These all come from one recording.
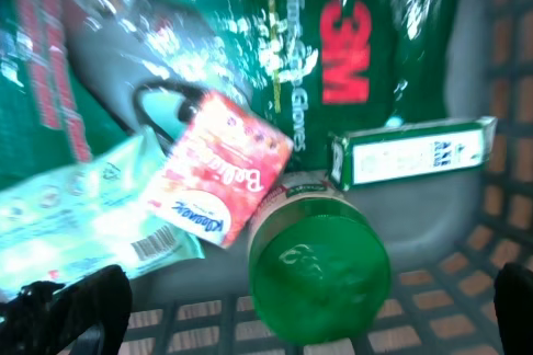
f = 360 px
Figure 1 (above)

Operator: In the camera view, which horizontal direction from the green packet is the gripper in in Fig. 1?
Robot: left
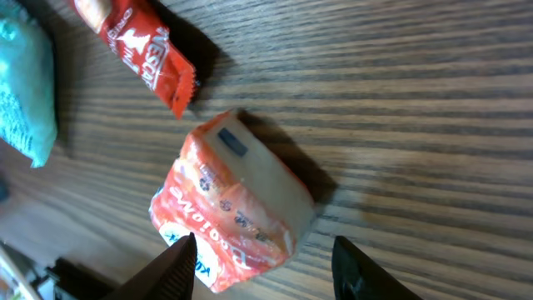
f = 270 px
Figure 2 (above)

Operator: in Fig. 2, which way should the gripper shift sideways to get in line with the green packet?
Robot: left
